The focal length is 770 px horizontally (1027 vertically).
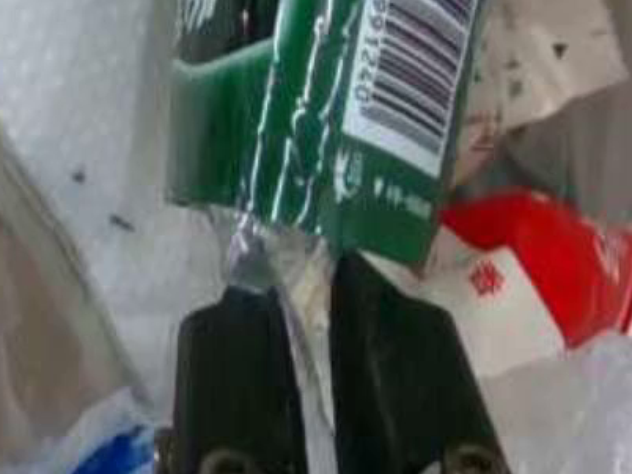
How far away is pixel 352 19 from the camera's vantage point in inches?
4.59

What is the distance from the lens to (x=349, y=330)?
115 mm

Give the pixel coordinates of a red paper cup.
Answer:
(558, 273)

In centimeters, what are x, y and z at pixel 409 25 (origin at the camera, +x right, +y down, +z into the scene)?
(1.4, -2.4, 12.1)

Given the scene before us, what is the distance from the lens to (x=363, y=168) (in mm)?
120

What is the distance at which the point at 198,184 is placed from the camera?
0.407 feet

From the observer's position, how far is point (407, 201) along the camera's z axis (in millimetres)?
127

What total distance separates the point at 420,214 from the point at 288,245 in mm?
23

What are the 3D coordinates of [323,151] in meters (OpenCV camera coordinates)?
(0.001, -0.010, 0.118)

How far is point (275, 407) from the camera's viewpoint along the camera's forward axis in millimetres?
101

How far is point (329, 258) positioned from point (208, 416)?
34mm

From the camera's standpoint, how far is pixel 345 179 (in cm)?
11.9

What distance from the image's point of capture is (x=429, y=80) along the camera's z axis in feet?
0.411
